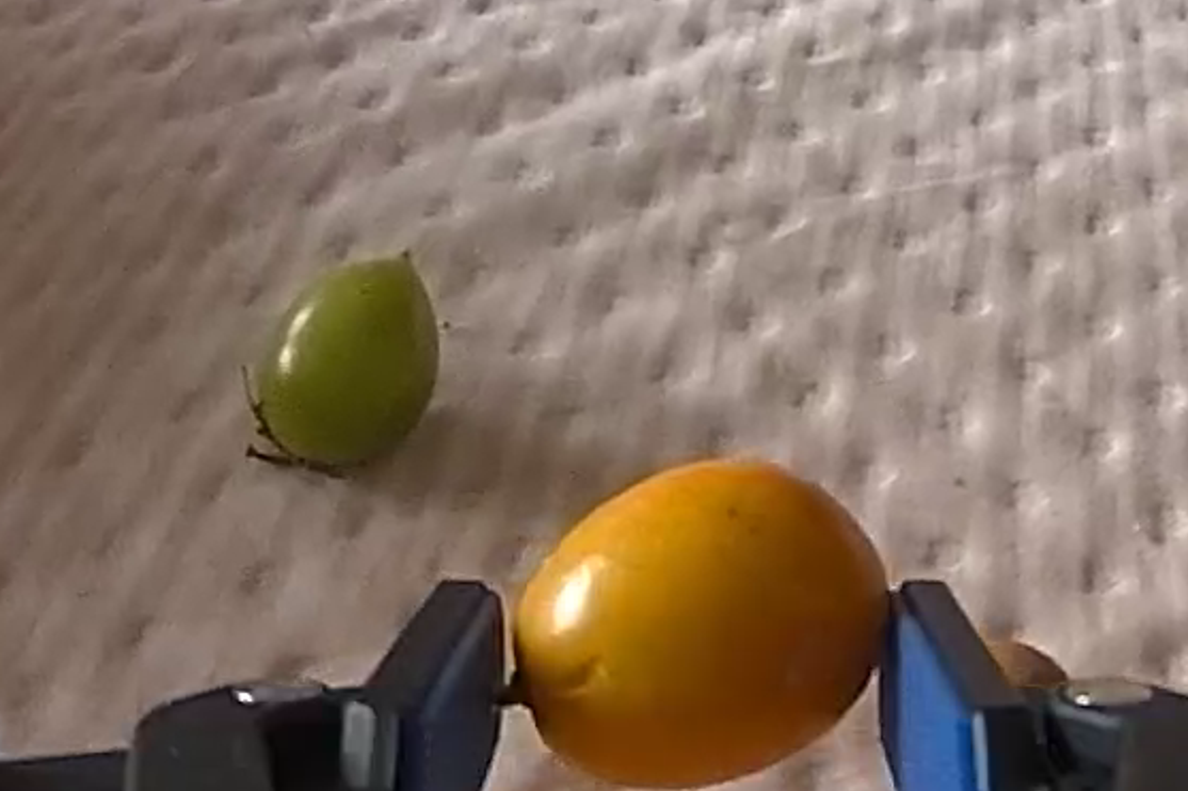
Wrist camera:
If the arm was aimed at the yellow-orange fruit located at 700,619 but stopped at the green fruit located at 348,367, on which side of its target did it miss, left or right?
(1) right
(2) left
2
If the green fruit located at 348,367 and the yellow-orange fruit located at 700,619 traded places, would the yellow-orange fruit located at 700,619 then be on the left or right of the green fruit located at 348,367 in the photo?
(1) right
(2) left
2
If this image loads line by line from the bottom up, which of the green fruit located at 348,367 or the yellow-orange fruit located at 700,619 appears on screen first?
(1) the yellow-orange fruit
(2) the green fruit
1
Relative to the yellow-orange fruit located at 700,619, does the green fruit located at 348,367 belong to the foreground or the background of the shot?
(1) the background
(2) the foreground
1
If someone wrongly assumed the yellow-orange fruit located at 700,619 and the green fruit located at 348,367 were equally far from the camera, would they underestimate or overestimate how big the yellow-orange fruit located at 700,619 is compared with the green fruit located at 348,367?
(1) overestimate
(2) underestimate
1
